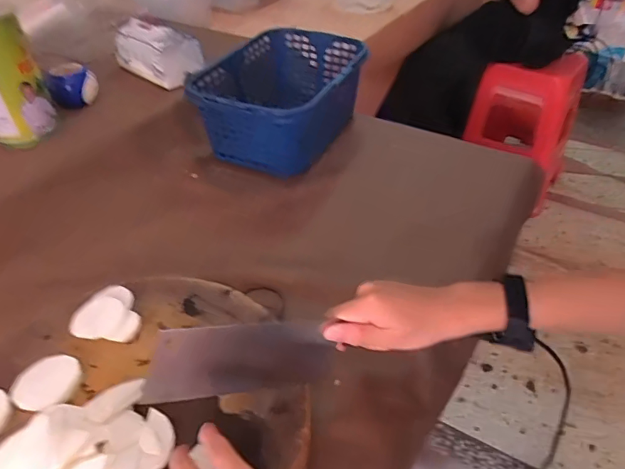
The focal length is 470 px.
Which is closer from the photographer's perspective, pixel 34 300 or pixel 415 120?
pixel 34 300

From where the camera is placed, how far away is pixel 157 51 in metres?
0.836

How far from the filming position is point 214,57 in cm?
117.3

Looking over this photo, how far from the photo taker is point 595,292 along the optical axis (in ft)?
1.434

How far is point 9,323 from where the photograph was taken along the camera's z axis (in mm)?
602

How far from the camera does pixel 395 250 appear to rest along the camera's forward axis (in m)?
0.937

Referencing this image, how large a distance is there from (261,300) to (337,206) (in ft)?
1.237

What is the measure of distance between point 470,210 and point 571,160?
1499mm

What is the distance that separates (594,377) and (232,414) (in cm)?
122.4

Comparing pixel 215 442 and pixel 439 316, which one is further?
pixel 439 316

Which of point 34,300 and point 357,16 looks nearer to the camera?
point 34,300

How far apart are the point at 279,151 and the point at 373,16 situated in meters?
0.951

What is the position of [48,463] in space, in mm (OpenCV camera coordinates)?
(-197, 171, 360)

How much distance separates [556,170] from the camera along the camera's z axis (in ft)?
6.605

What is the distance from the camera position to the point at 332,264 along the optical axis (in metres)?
0.955

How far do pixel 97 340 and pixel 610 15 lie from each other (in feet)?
9.076

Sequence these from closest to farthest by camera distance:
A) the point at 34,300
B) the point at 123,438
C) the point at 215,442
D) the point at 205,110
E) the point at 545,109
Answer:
the point at 215,442
the point at 123,438
the point at 34,300
the point at 205,110
the point at 545,109

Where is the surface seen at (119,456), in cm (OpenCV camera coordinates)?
(-16.2, 18.7, 40.2)

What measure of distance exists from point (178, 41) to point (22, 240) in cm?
43.9

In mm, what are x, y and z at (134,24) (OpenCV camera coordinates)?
(-330, -391, 888)

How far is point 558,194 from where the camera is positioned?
192.4 centimetres

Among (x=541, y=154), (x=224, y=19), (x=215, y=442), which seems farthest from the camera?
(x=541, y=154)

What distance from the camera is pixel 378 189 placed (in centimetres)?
90.1
